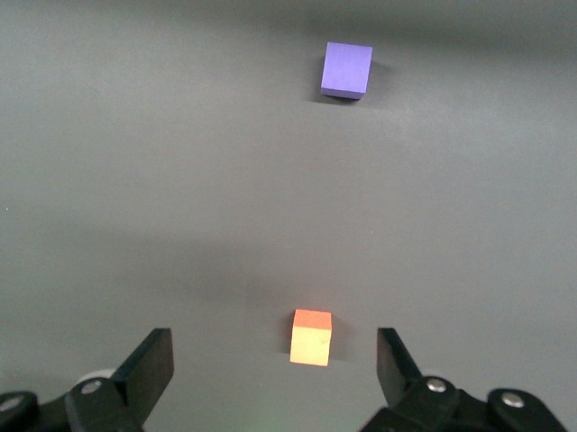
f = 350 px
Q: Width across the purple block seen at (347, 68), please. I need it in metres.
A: I'd say 0.06 m.
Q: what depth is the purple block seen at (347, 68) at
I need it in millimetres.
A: Roughly 472 mm from the viewpoint.
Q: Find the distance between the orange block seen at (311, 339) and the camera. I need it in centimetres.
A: Roughly 55 cm from the viewpoint.
